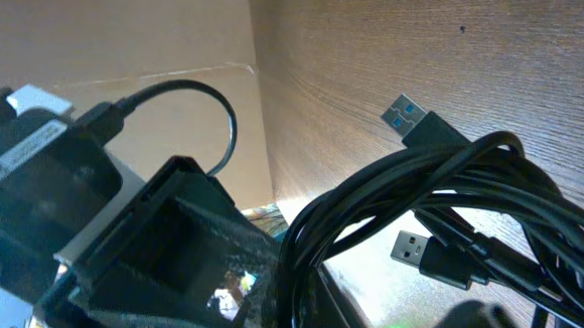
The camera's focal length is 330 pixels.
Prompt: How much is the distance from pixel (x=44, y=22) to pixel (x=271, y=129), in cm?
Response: Best guess: 51.1 centimetres.

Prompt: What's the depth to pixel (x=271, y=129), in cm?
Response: I'd estimate 82.5 centimetres.

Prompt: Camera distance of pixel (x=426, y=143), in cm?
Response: It's roughly 10.9 centimetres from the lens.

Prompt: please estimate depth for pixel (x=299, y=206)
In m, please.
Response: It's roughly 0.712 metres from the lens.

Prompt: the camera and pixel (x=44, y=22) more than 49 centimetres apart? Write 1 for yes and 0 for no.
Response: 1

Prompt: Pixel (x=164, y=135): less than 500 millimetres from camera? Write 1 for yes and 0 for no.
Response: 0

